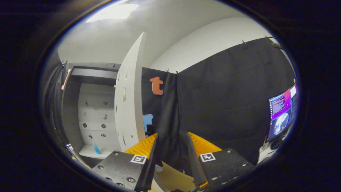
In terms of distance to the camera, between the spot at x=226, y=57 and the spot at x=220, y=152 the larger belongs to the spot at x=226, y=57.
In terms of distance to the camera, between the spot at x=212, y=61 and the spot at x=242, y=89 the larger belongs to the spot at x=212, y=61.
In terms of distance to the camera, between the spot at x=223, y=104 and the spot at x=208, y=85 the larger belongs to the spot at x=208, y=85.
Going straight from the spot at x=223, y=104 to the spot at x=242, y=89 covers 25.0 centimetres.
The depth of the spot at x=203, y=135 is 84.8 centimetres.
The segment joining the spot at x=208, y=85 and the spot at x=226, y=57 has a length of 41.3 centimetres.
